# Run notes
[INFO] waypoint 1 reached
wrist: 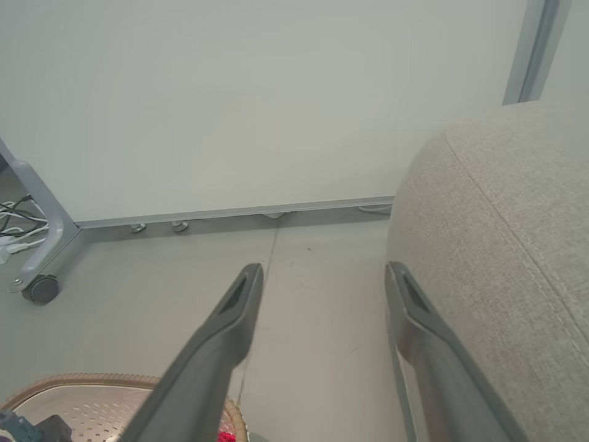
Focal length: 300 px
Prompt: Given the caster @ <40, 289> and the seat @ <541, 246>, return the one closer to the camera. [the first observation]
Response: the seat

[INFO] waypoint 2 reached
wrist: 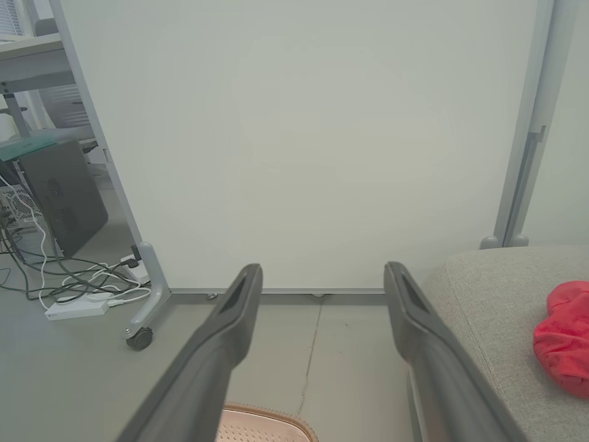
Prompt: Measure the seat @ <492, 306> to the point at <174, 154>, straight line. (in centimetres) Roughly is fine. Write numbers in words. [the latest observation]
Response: seventy-three centimetres

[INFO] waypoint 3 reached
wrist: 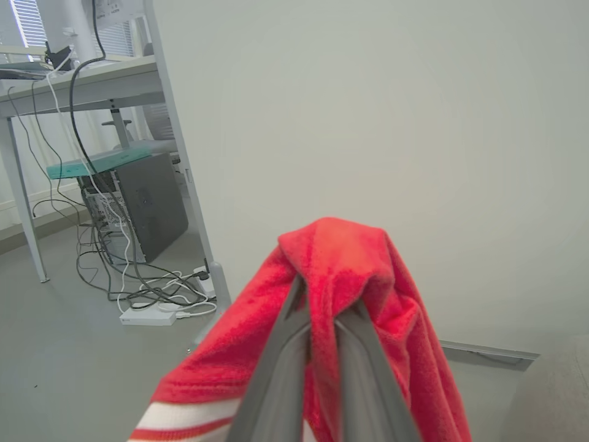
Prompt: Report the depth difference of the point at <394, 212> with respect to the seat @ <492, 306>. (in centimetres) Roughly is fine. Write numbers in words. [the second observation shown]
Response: thirty-nine centimetres

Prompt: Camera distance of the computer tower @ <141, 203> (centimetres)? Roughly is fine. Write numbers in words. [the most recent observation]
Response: one hundred fifty-one centimetres

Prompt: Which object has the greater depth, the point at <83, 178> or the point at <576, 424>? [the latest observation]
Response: the point at <83, 178>

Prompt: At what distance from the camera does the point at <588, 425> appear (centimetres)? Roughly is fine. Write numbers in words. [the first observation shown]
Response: nine centimetres

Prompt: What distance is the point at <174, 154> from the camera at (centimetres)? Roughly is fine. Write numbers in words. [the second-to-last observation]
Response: seventy-seven centimetres

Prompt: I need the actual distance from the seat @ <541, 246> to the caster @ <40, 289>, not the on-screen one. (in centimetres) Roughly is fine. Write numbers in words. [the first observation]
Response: eighty-four centimetres

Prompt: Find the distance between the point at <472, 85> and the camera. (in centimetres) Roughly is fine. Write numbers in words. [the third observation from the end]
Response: fifty-one centimetres

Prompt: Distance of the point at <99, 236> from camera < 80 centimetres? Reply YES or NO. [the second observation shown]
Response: NO

